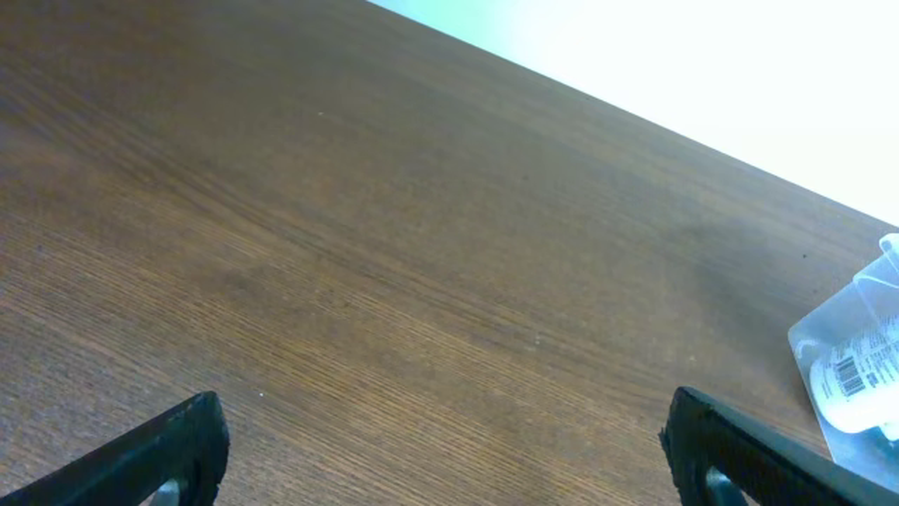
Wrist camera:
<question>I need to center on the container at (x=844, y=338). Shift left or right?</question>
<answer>I'm going with right.</answer>
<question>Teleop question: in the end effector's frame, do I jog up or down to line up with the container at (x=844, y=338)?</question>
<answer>You'd move down.</answer>
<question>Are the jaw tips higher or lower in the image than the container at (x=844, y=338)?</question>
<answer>The jaw tips are lower in the image.</answer>
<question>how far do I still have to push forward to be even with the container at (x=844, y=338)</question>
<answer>Looks like 183 millimeters.</answer>
